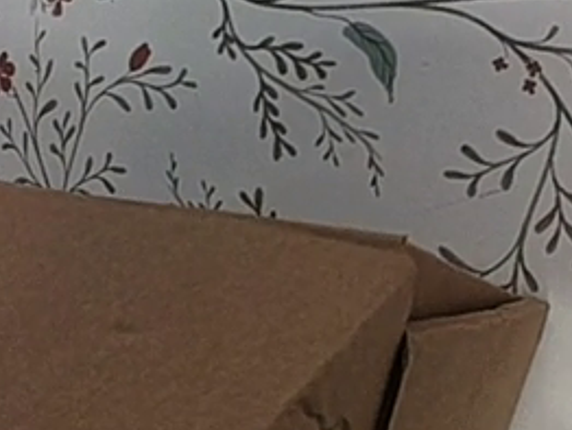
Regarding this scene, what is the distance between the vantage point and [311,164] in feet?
0.744

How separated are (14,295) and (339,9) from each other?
15.0 cm

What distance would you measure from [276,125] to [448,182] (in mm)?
59

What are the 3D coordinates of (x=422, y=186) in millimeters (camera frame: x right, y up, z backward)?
(39, 8, -209)

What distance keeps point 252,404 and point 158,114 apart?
0.189 meters

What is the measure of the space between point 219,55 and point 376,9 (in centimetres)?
5.8

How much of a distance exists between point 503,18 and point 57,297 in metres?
0.146

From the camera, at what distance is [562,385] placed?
19.0 centimetres

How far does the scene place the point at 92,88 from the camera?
0.273m

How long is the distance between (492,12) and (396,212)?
0.063 meters

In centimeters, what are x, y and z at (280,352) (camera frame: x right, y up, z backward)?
(-0.1, -1.7, -8.9)

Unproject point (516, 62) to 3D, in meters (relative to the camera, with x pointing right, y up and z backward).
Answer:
(0.063, 0.041, -0.193)

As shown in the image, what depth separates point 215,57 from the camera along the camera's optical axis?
244 millimetres

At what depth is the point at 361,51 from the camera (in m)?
0.217

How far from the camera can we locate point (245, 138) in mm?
238

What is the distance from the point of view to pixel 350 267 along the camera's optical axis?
0.353 ft

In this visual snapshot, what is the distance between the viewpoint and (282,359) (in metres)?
0.088

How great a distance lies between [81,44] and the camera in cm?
27.6
